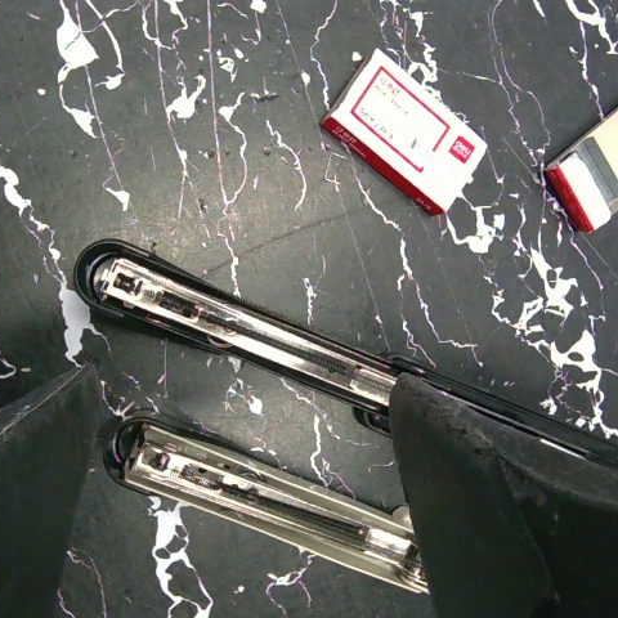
gripper advance needed to reach the red-and-white box at (x=389, y=119) (centimetres)	13.9
the red-and-white box at (x=389, y=119) L-R distance from jaws (centimetres; count right as positive)	6.4
